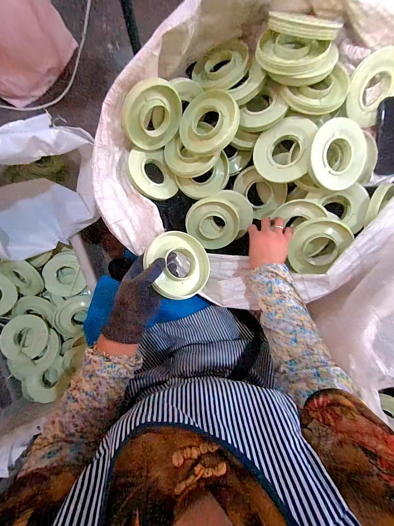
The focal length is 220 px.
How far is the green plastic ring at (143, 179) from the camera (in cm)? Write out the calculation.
Edge pixels: (159, 150), (159, 200)
Real span ≈ 11.6 cm
Span in pixels = 200 - 150 = 50 px
Depth = focal length * real span / span in pixels = 220 * 11.6 / 50 = 51.0 cm
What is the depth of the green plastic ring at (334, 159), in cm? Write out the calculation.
Edge pixels: (336, 117), (336, 191)
Real span ≈ 14.9 cm
Span in pixels = 191 - 117 = 74 px
Depth = focal length * real span / span in pixels = 220 * 14.9 / 74 = 44.3 cm
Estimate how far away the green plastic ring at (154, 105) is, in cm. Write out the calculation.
Edge pixels: (151, 78), (151, 151)
Real span ≈ 15.0 cm
Span in pixels = 151 - 78 = 73 px
Depth = focal length * real span / span in pixels = 220 * 15.0 / 73 = 45.2 cm
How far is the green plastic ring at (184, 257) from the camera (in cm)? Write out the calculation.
Edge pixels: (176, 231), (176, 300)
Real span ≈ 13.3 cm
Span in pixels = 300 - 231 = 69 px
Depth = focal length * real span / span in pixels = 220 * 13.3 / 69 = 42.4 cm
